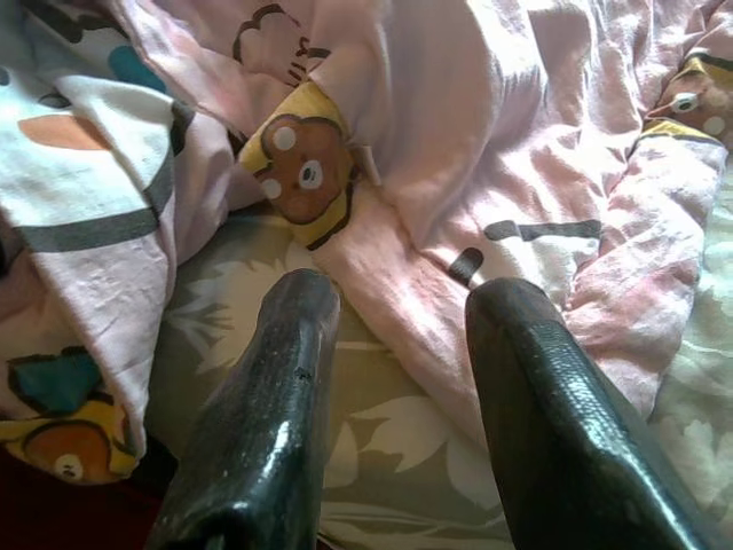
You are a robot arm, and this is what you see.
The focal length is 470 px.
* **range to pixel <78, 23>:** 8.0 inches
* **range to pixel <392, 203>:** 8.3 inches
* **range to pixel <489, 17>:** 7.8 inches
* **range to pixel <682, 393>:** 7.2 inches
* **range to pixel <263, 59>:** 9.4 inches
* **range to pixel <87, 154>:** 6.8 inches
